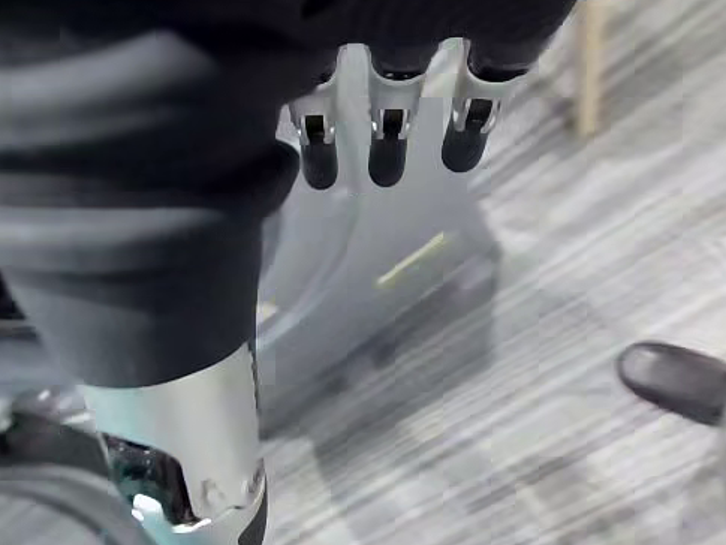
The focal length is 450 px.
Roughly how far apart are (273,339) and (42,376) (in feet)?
0.80

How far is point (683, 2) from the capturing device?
623mm

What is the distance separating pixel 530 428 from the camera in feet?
1.86

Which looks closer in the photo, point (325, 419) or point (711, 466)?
point (711, 466)

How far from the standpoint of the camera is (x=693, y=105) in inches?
23.07

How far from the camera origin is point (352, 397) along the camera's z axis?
0.68m

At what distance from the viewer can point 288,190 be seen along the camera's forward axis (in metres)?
0.06

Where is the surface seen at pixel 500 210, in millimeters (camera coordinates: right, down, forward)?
(192, -87, 653)

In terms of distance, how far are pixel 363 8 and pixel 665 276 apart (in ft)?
1.99

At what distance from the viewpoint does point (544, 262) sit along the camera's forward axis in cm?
61.1

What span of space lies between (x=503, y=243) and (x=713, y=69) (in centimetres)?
32.0

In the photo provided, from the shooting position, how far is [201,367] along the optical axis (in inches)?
2.44

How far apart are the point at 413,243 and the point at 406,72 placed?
1.369 ft

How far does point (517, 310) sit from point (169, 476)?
59.0cm

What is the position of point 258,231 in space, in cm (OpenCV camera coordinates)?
(-1.4, -0.6, 6.1)

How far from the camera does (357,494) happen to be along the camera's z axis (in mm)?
632

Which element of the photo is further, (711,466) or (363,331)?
(363,331)

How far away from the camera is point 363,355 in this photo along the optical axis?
2.250 ft

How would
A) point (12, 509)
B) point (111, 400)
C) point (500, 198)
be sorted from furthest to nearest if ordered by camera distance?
point (500, 198), point (12, 509), point (111, 400)

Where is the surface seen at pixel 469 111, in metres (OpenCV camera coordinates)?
(0.031, -0.048, 0.137)

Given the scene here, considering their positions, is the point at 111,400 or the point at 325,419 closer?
the point at 111,400

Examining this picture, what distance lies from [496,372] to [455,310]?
98 mm

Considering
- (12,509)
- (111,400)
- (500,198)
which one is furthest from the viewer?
(500,198)
